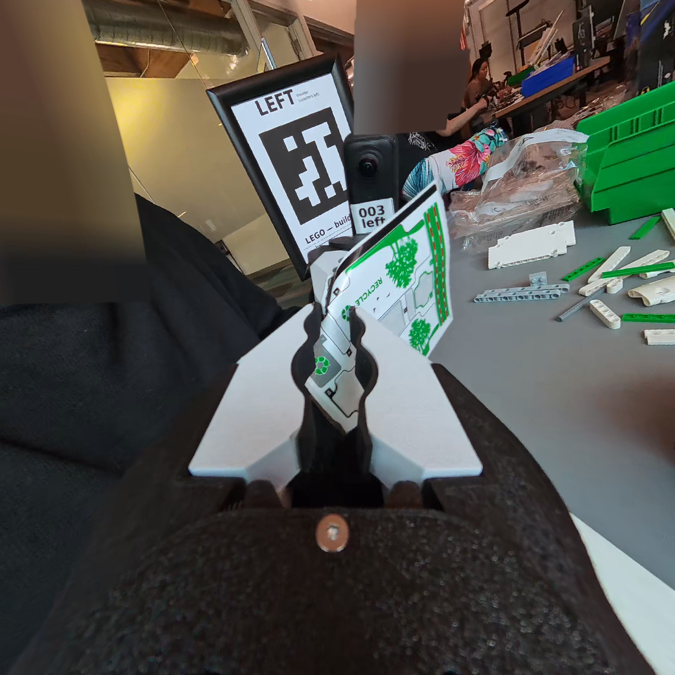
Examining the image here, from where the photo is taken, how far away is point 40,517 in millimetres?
156

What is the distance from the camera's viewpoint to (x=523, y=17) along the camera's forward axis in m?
4.41

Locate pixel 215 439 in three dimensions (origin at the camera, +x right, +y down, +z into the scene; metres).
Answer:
(-0.030, 0.025, 0.070)

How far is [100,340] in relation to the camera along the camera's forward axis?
0.21 meters

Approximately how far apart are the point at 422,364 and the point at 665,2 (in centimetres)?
145.7

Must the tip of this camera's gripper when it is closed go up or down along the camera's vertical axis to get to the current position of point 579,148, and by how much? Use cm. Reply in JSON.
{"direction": "up", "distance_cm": 26.5}

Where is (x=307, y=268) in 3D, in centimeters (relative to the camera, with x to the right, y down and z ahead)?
(-5.7, -13.1, 54.0)

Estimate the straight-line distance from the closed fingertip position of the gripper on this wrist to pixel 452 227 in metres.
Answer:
0.54

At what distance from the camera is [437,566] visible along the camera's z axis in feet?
0.15

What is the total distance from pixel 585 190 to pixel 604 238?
86 millimetres

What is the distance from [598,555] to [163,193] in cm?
213.6

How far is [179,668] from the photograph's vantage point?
0.120ft

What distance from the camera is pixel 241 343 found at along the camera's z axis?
320 mm

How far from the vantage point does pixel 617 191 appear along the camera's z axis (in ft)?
1.11

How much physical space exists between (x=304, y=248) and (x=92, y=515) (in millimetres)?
465

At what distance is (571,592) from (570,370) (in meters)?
0.24

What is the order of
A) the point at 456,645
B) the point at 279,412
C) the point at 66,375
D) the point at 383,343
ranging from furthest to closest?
the point at 66,375, the point at 383,343, the point at 279,412, the point at 456,645

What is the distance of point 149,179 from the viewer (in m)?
1.61

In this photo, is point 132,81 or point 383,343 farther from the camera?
point 132,81

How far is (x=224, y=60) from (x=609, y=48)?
4969 millimetres

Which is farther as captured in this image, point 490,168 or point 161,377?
point 490,168

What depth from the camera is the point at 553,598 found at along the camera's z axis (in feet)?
0.14

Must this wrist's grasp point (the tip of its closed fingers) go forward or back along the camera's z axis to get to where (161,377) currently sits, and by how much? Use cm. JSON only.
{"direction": "forward", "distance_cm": 8.2}

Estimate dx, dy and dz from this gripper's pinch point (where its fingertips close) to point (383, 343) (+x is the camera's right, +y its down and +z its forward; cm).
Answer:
(1.8, 1.7, -4.8)

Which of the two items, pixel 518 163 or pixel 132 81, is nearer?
pixel 518 163

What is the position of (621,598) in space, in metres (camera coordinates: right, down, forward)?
(0.131, 0.120, 0.130)

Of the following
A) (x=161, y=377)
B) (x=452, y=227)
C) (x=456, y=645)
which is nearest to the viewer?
(x=456, y=645)
